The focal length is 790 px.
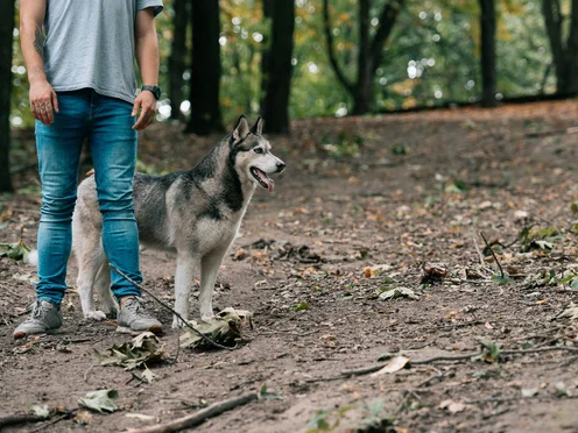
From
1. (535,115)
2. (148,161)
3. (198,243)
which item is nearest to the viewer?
(198,243)

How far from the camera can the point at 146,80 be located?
534 centimetres

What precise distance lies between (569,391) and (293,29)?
14.3 m

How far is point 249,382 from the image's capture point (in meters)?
4.06

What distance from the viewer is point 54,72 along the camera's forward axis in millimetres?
5093

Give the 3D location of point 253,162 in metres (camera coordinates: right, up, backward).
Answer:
(-0.26, 0.39, -5.70)

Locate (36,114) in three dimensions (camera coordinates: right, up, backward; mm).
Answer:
(-1575, 637, -4945)

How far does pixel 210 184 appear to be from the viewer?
226 inches

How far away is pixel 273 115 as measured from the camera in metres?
16.8

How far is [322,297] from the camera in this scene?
6.24 meters

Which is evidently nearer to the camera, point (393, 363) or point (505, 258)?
point (393, 363)

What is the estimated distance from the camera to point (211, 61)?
629 inches

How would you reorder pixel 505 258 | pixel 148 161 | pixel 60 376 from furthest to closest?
pixel 148 161 > pixel 505 258 > pixel 60 376

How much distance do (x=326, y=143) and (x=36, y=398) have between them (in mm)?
12319

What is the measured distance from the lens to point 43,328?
5296mm

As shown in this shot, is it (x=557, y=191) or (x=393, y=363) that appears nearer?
(x=393, y=363)

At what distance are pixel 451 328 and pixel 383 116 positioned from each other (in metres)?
15.8

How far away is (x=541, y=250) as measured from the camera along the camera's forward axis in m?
7.17

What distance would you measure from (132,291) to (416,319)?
191 cm

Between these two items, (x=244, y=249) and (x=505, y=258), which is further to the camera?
(x=244, y=249)

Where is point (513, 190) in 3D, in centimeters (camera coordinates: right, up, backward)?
(343, 40, -1212)

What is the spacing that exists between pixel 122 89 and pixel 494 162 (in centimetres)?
1016

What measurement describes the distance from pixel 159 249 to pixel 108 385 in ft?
5.96
